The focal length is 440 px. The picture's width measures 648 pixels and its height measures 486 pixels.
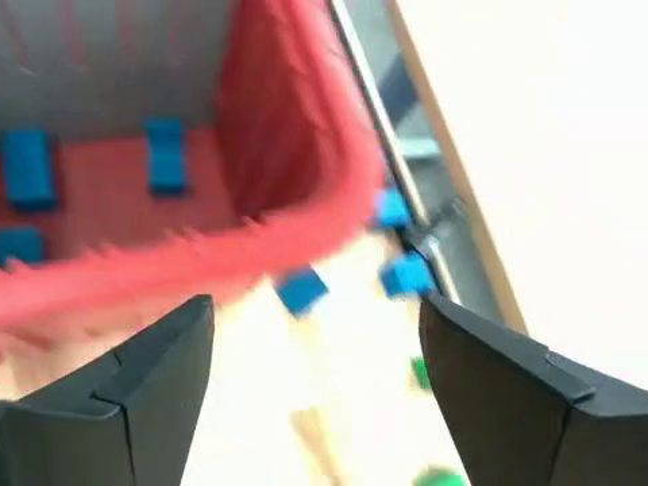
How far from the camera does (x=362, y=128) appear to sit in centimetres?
20.6

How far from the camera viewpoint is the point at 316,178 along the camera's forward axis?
0.699 feet

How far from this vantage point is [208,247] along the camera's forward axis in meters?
0.169

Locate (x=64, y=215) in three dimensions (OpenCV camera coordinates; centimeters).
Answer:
(-20.9, -2.2, 33.4)

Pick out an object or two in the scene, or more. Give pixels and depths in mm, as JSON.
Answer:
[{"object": "blue block", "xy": [301, 286], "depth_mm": 371}]

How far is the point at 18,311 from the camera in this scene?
14.0 centimetres

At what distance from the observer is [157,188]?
348 millimetres

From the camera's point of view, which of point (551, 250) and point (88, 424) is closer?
point (88, 424)

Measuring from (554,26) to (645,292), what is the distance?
34.8 cm

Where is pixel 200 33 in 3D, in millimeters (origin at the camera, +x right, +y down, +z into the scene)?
(-83, -140, 285)

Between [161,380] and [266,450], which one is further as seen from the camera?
[266,450]

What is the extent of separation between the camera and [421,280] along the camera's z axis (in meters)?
0.398

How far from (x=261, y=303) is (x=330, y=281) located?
66 millimetres

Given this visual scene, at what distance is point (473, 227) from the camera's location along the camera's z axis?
443 mm

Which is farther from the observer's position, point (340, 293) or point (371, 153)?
point (340, 293)

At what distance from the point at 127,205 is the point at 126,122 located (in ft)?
0.226

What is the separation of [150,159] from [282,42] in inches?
7.21

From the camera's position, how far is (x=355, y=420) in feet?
1.181
